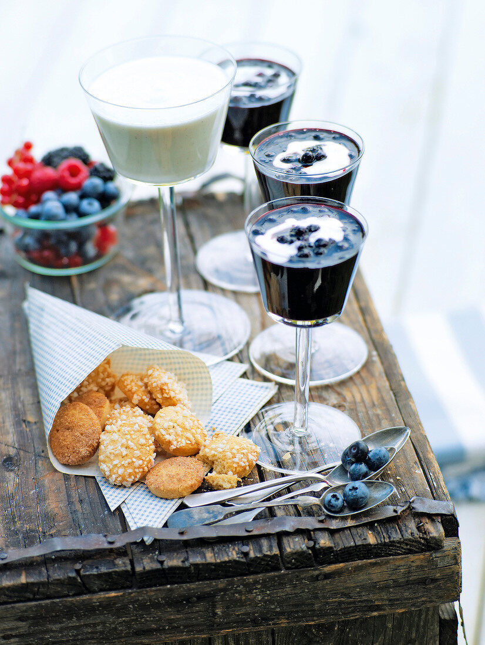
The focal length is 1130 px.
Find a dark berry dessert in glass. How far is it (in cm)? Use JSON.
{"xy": [303, 304], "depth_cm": 60.4}
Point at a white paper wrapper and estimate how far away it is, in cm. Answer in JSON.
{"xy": [88, 348], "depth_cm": 67.0}
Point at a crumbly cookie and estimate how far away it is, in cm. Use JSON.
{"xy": [127, 446], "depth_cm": 63.1}
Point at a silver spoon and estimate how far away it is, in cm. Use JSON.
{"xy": [300, 501], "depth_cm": 61.5}
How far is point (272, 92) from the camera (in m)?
0.750
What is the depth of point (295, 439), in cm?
66.6
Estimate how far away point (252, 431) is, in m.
0.673
